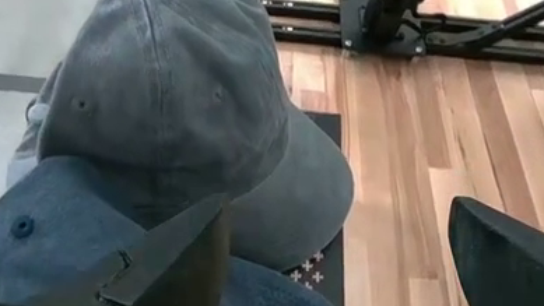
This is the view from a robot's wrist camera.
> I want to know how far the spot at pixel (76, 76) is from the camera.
19.5 cm
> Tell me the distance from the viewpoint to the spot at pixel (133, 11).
20.7 cm
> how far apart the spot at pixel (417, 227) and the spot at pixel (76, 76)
43.8 cm
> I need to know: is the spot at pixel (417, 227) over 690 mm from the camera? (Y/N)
N
